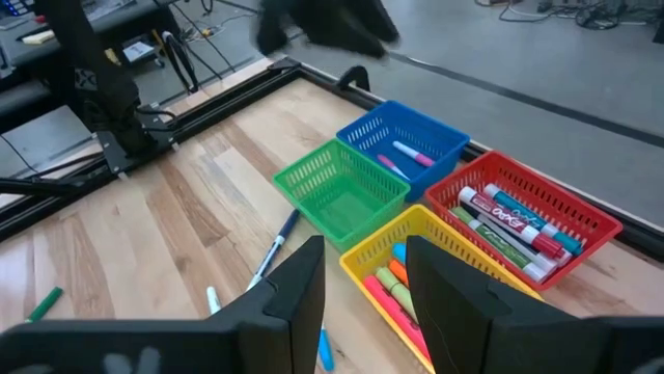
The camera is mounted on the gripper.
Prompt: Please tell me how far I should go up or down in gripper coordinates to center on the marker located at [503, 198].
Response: Down 3.8 inches.

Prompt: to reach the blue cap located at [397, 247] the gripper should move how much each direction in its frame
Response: Right 2.3 inches, down 5.2 inches, forward 8.8 inches.

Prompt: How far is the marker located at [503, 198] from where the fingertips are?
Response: 13.7 inches.

